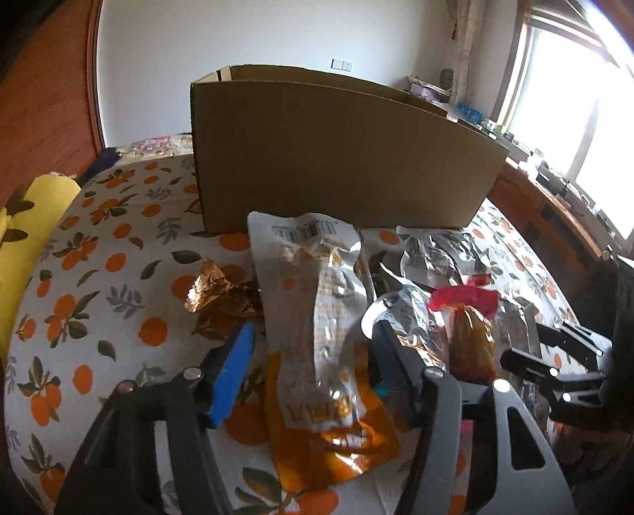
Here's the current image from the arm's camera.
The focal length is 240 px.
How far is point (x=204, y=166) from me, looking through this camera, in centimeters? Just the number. 14.2
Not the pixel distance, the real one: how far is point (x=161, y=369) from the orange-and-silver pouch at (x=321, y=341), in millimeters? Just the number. 96
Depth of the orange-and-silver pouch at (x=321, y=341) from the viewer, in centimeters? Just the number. 11.3
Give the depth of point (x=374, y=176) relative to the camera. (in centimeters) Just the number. 18.3
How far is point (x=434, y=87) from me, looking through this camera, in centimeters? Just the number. 144.8
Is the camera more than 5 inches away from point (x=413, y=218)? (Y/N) Y
